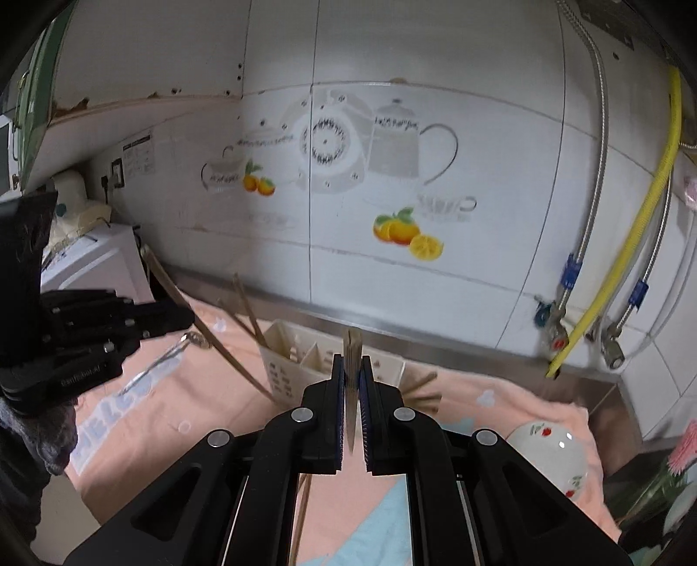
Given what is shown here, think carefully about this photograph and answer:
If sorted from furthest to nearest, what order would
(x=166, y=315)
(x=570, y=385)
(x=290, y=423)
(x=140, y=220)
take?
(x=140, y=220), (x=570, y=385), (x=166, y=315), (x=290, y=423)

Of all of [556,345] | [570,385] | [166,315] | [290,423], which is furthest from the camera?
[570,385]

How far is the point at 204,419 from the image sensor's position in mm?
371

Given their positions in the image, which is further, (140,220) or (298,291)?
(140,220)

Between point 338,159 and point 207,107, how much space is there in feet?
0.886

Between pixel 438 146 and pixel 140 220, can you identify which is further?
pixel 140 220

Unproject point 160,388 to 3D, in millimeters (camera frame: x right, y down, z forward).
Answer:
(-353, 174, 392)

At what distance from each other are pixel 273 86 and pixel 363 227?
0.258m

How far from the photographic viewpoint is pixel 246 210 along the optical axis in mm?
420

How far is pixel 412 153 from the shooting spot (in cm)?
29.4

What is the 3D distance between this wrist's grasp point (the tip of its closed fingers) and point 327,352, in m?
0.258

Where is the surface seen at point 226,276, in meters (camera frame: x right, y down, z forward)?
(-0.256, -0.042, 0.524)

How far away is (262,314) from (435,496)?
486 millimetres

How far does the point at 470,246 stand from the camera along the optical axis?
0.329 m

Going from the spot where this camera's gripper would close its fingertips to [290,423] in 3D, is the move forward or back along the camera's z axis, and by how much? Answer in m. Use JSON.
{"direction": "back", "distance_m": 0.056}

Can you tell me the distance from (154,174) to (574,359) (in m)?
0.936

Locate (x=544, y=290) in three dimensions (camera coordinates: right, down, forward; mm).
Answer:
(285, -9, 314)

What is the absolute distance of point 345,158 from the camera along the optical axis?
32.5 centimetres

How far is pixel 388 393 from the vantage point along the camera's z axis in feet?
0.312

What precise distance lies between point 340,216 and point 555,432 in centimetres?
52.5

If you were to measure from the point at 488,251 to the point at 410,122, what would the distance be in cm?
19.6

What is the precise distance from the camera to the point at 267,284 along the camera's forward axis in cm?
49.2

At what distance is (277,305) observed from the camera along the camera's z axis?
1.550 ft

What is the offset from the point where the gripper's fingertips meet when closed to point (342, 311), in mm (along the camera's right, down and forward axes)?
(-11, -10, 331)

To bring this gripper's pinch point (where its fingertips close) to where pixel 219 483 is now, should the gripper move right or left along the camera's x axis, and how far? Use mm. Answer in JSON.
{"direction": "left", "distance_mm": 34}

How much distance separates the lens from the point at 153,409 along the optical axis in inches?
14.13
